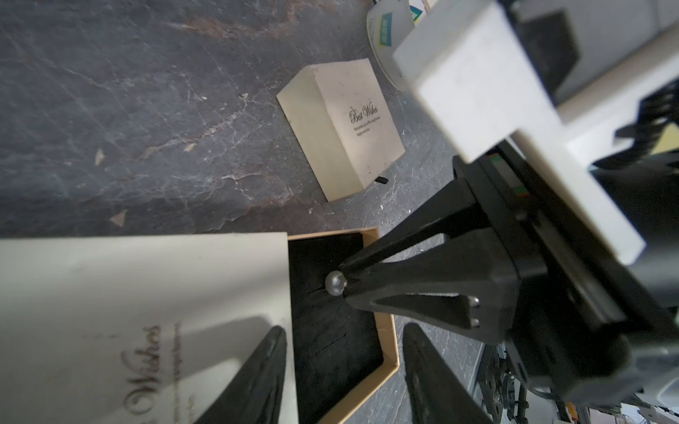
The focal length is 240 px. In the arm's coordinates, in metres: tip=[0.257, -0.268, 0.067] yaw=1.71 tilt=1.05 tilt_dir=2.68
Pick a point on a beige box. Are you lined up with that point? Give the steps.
Beige box: pixel (331, 100)
Spot straight below the gripper: (293, 330)
Offset right in the picture ≈ 0.005 m
Offset up in the picture ≈ 0.123 m
Picture right, in the arm's axes = (cos(yaw), sin(yaw)) = (cos(1.71), sin(1.71)) = (-0.139, 0.990)
Picture up, in the arm's axes = (-sin(yaw), cos(yaw)) = (-0.990, -0.139)
Move = offset right × picture right + offset up × picture up = 0.005 × (-0.139, 0.990) + 0.123 × (-0.990, -0.139) = (-0.122, -0.012) m
Goal = tip + move = (0.257, -0.268) + (-0.122, -0.012) = (0.135, -0.280) m
Length of the move = √((-0.122)² + (-0.012)²) = 0.123 m
Lined up (within 0.02 m)? 0.123 ≥ 0.02, so no
